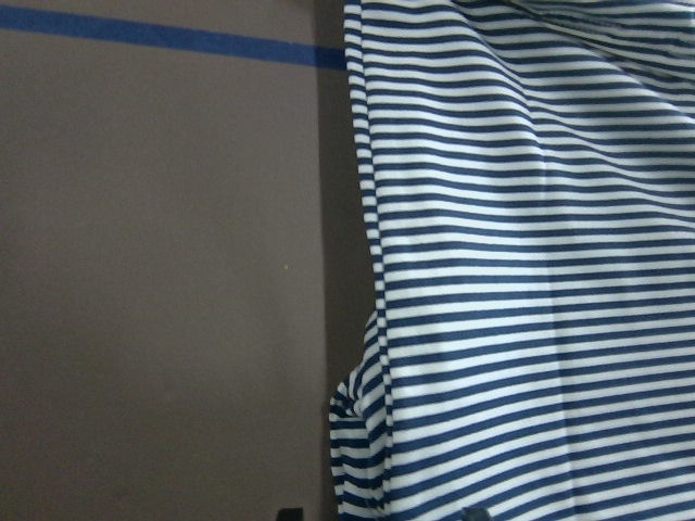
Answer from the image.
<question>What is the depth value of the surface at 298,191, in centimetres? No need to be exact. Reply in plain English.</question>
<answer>The camera sees the surface at 298,191 at a depth of 20 centimetres.</answer>
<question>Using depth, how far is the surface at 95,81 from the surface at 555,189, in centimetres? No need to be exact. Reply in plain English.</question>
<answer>The surface at 95,81 and the surface at 555,189 are 19 centimetres apart.</answer>
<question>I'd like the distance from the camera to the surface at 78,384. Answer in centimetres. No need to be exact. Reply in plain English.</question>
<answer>In camera coordinates, the surface at 78,384 has a depth of 17 centimetres.</answer>
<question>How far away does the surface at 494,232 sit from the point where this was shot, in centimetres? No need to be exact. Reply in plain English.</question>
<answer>The distance from the camera to the surface at 494,232 is 21 centimetres.</answer>
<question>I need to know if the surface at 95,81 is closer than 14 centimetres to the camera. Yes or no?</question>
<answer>No.</answer>
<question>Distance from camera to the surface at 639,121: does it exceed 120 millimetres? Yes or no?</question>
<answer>Yes.</answer>
